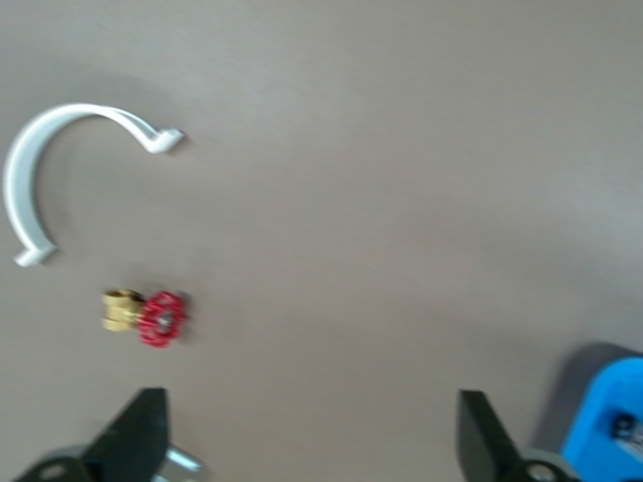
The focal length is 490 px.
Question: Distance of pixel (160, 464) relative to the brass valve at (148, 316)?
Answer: Around 31.7 cm

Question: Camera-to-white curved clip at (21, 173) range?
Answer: Around 46.9 cm

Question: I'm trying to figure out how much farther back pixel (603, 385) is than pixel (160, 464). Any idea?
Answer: Around 26.2 cm

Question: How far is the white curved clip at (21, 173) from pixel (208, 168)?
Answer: Around 17.7 cm

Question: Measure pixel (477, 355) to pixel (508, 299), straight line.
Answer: Around 6.1 cm

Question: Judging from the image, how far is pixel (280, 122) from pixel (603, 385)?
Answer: Around 36.2 cm

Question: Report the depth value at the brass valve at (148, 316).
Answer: Around 44.4 cm

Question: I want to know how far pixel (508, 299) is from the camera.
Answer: Around 44.0 cm

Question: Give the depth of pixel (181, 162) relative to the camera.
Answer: Around 46.1 cm

